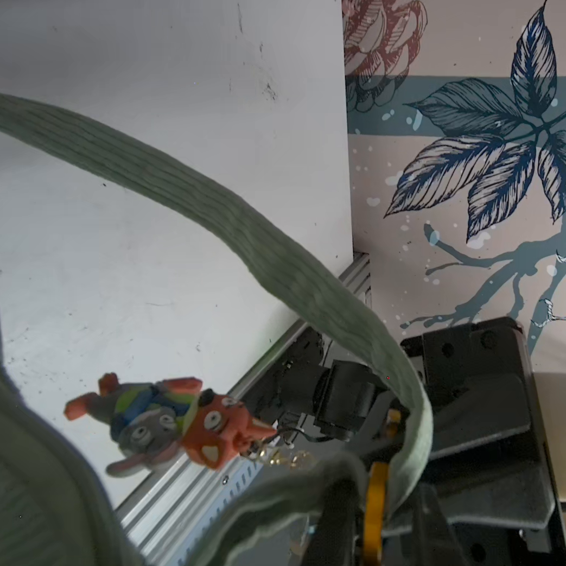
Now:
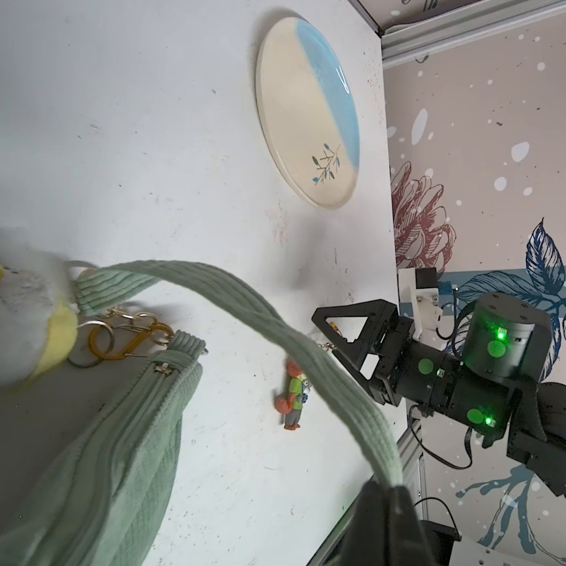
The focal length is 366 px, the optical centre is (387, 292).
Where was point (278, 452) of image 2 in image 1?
[168, 286]
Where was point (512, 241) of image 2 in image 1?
[499, 35]
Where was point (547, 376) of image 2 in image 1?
[509, 216]
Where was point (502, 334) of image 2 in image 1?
moved
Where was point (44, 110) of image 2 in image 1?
out of view
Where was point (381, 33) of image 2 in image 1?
out of view
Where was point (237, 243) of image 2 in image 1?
out of view
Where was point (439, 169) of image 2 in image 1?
out of view
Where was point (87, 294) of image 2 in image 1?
out of view
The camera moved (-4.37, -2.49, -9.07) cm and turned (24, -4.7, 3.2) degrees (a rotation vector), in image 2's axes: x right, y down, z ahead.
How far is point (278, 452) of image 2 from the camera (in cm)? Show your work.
Same point in image 1: (168, 286)
Lens distortion: small, but non-square pixels can throw off triangulation
Depth by eye ≈ 39.2 cm
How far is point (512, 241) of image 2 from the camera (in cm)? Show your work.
Same point in image 1: (499, 35)
Lens distortion: small, but non-square pixels can throw off triangulation
Depth by eye ≈ 69.4 cm
